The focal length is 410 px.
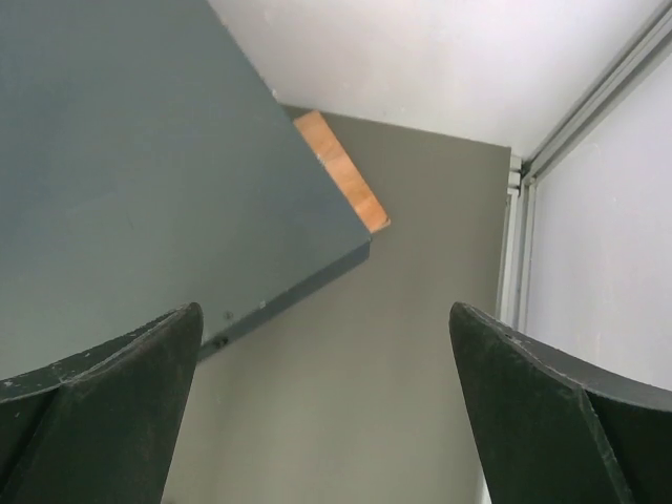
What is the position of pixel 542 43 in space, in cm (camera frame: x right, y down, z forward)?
(23.3, -23.9, 45.9)

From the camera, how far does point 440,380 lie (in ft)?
1.783

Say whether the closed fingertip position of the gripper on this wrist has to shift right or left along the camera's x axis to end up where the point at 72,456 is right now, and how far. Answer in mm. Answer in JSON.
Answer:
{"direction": "left", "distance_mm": 45}

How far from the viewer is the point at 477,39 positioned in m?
0.477

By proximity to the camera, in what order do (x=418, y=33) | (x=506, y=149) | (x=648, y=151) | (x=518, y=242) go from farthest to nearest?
1. (x=506, y=149)
2. (x=518, y=242)
3. (x=418, y=33)
4. (x=648, y=151)

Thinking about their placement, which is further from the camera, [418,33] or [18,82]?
[418,33]

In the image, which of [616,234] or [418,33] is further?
[418,33]

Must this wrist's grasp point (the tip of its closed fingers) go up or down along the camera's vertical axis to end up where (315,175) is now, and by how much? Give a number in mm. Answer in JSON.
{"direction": "up", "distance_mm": 73}

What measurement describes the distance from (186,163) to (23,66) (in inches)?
6.48

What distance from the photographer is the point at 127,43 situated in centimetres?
31.5

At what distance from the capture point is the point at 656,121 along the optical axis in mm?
373

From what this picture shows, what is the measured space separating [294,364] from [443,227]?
0.956ft

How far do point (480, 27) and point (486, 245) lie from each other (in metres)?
0.286

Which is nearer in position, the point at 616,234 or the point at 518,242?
the point at 616,234

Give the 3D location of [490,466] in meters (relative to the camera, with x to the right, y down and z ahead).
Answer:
(0.042, 0.058, 0.112)

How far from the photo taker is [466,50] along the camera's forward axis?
49.5 centimetres

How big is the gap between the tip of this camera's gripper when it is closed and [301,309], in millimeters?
426

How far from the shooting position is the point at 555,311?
486 millimetres

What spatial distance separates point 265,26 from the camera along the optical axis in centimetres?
53.6

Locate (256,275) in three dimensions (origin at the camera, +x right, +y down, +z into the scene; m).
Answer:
(-0.049, 0.012, 0.254)

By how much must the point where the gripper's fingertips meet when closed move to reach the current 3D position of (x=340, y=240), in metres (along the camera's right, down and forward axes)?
(0.007, -0.029, 0.109)

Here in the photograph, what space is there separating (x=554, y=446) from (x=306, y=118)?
2.069ft

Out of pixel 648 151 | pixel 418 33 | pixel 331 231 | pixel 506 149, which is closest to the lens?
pixel 331 231

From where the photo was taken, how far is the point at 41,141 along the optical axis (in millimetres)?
293

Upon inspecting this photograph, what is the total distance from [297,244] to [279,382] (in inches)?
13.21

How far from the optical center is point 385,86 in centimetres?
58.7

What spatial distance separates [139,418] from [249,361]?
18.27 inches
